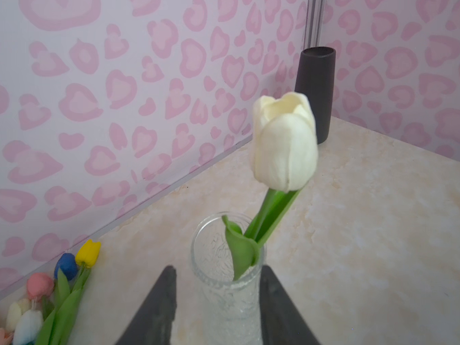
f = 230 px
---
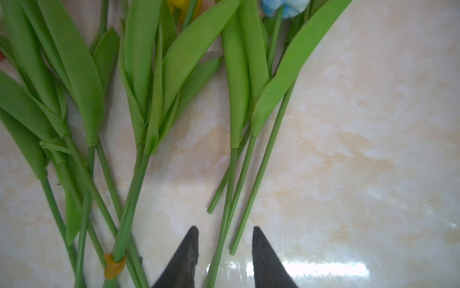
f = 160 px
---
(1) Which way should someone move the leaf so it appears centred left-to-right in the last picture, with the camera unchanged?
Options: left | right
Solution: left
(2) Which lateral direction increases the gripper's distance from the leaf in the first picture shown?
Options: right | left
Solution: right
